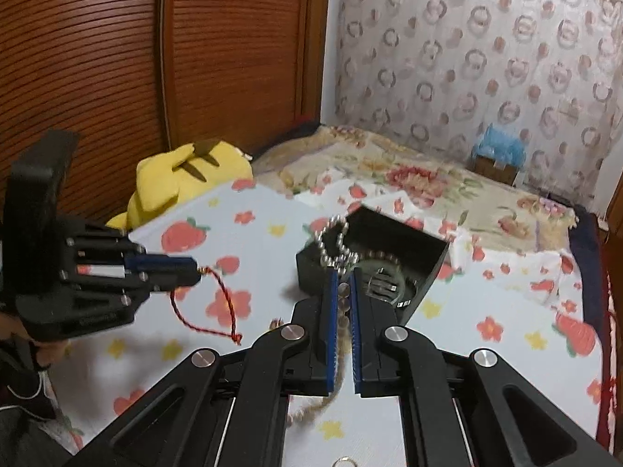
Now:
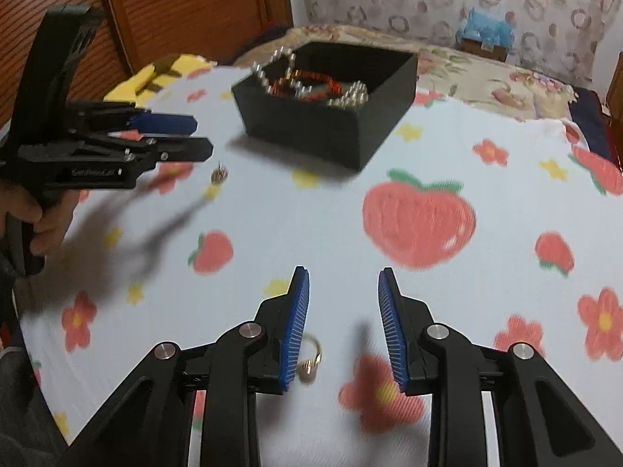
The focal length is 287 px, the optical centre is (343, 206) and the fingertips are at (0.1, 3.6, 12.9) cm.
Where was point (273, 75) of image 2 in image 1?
[329, 244]
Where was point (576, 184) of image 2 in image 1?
[552, 351]
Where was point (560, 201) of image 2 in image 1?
[534, 367]
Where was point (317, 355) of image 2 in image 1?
out of view
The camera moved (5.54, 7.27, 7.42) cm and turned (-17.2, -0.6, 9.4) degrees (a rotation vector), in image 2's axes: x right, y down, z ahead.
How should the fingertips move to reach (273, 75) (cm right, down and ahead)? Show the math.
Match in image 1: (329, 244)
Lens distortion: too large to triangulate
Depth by eye: about 26.3 cm
Right of the camera: about -7.1 cm
Down from the camera: about -13.2 cm
From the fingertips = (right, down, depth) - fingertips = (-7.1, -13.2, 26.3) - (0.1, 3.6, 12.9) = (-7.2, -16.8, 13.4) cm
Would closing now pinch that exact spot? no
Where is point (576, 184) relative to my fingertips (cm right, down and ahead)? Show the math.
Match in image 1: (552, 351)
Lens distortion: too large to triangulate
Depth by eye: about 19.7 cm
Right of the camera: about 21.3 cm
Down from the camera: about -2.0 cm
From the fingertips = (right, down, depth) - fingertips = (21.3, -2.0, 19.7) - (0.1, 3.6, 12.9) = (21.2, -5.6, 6.8) cm
Would closing now pinch that exact spot? no
